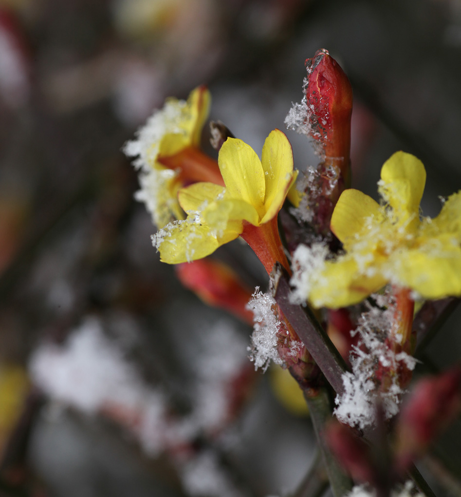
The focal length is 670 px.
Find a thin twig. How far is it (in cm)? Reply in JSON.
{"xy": [310, 333], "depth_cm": 8.9}
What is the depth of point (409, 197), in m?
0.09
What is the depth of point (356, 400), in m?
0.09
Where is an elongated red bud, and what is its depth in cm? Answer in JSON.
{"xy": [330, 109], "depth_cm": 9.8}
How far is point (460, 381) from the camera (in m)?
0.08
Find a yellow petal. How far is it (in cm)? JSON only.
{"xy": [343, 284], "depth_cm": 8.1}
